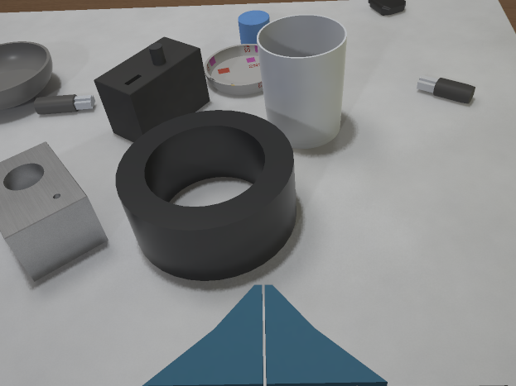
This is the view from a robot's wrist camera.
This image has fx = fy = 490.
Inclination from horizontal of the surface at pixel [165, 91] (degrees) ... 90
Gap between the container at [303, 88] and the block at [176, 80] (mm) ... 62
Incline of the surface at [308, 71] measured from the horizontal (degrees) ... 89
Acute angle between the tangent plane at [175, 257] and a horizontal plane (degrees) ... 90
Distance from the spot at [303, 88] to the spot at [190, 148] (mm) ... 90
